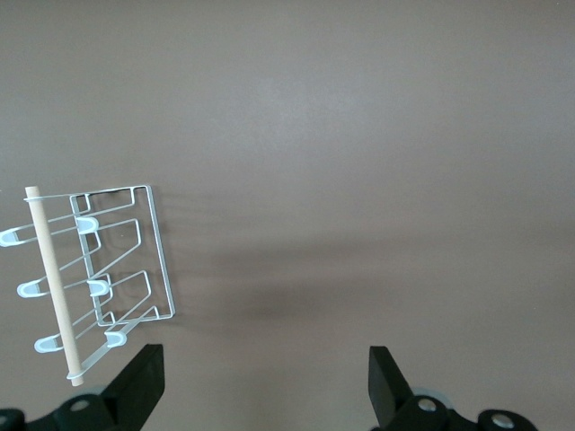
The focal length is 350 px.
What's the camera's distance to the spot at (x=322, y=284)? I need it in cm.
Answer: Around 58.0 cm.
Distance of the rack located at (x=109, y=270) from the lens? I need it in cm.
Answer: Around 58.8 cm.
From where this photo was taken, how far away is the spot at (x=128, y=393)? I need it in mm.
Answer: Around 118 mm.
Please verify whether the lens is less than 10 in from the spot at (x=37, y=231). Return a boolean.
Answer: False
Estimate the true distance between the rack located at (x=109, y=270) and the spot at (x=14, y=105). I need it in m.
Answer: Around 0.301 m.
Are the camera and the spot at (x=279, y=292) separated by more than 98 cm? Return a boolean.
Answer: False
